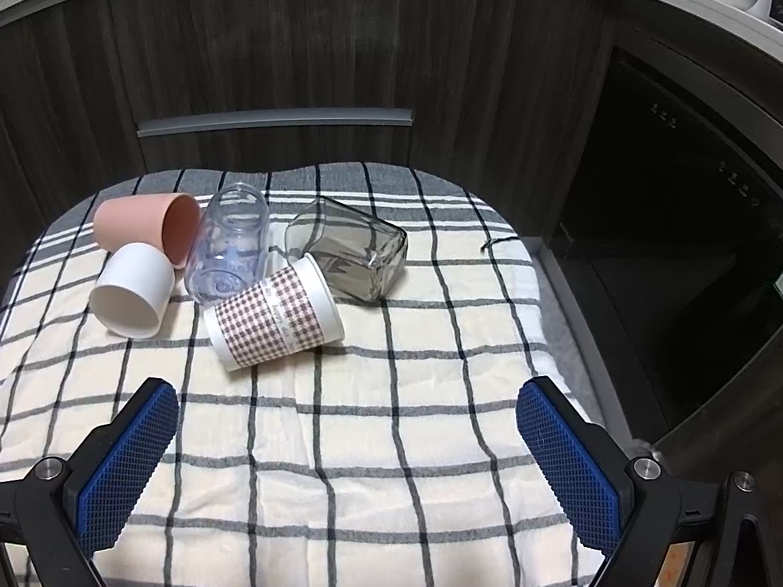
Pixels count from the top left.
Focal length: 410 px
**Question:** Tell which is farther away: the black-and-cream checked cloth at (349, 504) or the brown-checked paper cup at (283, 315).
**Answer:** brown-checked paper cup

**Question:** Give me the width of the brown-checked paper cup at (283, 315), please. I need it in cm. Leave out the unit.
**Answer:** 5.7

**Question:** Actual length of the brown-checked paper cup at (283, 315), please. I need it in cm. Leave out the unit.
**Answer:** 9.5

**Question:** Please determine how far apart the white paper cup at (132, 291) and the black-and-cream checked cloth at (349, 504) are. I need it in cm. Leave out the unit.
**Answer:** 22.9

